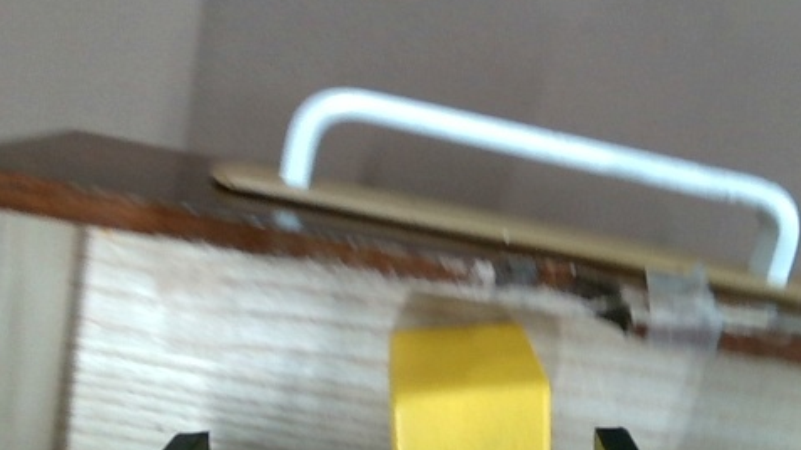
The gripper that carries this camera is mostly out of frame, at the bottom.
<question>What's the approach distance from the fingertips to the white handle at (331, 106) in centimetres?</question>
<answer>3 centimeters</answer>
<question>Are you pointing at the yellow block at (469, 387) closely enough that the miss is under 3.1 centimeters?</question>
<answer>yep</answer>
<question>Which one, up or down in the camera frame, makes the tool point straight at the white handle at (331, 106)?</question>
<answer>up</answer>
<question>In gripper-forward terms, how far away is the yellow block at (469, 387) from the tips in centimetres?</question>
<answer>3 centimeters</answer>
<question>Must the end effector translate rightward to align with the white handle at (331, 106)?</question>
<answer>nope</answer>
